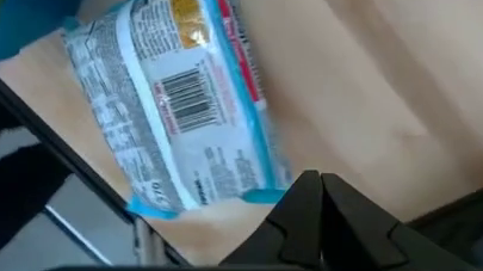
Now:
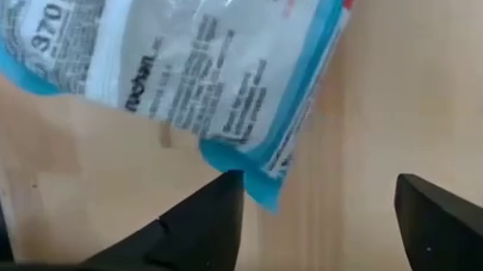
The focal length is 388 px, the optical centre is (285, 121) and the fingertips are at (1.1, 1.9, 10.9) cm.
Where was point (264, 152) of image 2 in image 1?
[270, 182]
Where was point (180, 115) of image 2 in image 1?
[223, 193]
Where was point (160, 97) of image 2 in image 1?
[212, 192]
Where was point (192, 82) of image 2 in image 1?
[219, 178]
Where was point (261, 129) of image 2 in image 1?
[259, 175]
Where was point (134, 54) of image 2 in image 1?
[190, 183]
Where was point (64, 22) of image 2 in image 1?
[162, 187]
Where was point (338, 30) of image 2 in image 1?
[260, 112]
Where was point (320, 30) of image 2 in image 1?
[251, 121]
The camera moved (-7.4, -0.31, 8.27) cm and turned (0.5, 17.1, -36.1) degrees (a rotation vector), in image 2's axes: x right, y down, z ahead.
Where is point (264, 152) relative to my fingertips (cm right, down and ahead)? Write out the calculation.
Match in image 1: (270, 182)
Lens distortion: small
With the camera's turn undone = (270, 182) rotated by (-0.5, -17.1, 36.1) degrees = (119, 130)
Disparity in x = 119 - 264 = -145 px
Pixels from centre = 119 - 285 = -166 px
Depth = (focal length * move right - pixels from centre * move ahead) / disparity = (388 * (-7.4) - (-166) * 8.27) / (-145) = (-2871.2 - (-1372.82)) / (-145) = -1498.38 / (-145) = 10.3 cm
Right of the camera = (x - centre x) * depth / focal length = (264 - 285) * 10.3 / 388 = -0.6 cm
Down from the camera = (y - centre y) * depth / focal length = (152 - 121) * 10.3 / 388 = 0.8 cm
From the fingertips = (right, down, depth) - fingertips = (-0.6, 0.8, 10.3) - (1.1, 1.9, 10.9) = (-1.7, -1.1, -0.6) cm
Would closing now pinch that exact spot? maybe
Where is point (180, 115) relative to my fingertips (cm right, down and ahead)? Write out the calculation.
Match in image 1: (223, 193)
Lens distortion: small
With the camera's turn undone = (223, 193) rotated by (-0.5, -17.1, 36.1) degrees = (65, 110)
Disparity in x = 65 - 180 = -115 px
Pixels from centre = 65 - 285 = -220 px
Depth = (focal length * move right - pixels from centre * move ahead) / disparity = (388 * (-7.4) - (-220) * 8.27) / (-115) = (-2871.2 - (-1819.4)) / (-115) = -1051.8 / (-115) = 9.1 cm
Right of the camera = (x - centre x) * depth / focal length = (180 - 285) * 9.1 / 388 = -2.5 cm
Down from the camera = (y - centre y) * depth / focal length = (115 - 121) * 9.1 / 388 = -0.1 cm
From the fingertips = (right, down, depth) - fingertips = (-2.5, -0.1, 9.1) - (1.1, 1.9, 10.9) = (-3.6, -2.0, -1.8) cm
Would closing now pinch that exact spot? no
